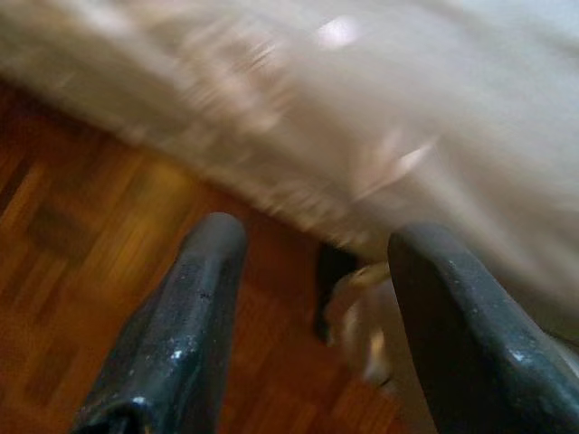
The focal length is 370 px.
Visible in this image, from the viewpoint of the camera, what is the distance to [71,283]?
726 mm

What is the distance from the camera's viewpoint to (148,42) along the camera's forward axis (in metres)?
0.270

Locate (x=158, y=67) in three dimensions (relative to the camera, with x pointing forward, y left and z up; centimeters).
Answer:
(27.4, 9.8, 11.3)

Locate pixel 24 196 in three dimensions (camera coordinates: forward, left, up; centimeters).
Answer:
(74.7, 54.3, 4.2)

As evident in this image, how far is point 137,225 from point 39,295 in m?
0.246

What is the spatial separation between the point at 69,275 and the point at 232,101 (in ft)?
2.100

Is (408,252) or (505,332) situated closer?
(505,332)

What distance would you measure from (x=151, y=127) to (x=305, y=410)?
2.028ft

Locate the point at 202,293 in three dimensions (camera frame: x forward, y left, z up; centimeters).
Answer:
(6.5, 1.5, -1.4)

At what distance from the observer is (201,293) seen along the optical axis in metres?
0.065

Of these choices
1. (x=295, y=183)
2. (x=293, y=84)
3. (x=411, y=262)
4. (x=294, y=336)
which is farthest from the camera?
(x=294, y=336)

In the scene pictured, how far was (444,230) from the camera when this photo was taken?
92 millimetres

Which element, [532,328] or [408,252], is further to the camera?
[408,252]

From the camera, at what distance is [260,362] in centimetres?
71.6

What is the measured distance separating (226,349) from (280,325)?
2.200 feet

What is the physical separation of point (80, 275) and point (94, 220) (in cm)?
11.4

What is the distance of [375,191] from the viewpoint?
26.5cm

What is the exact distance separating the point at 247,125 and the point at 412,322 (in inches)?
8.38

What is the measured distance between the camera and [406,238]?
0.094m

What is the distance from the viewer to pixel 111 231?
0.725 meters

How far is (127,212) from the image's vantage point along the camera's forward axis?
726mm

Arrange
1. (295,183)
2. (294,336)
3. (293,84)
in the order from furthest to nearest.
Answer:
(294,336) > (295,183) > (293,84)

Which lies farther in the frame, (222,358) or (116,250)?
(116,250)
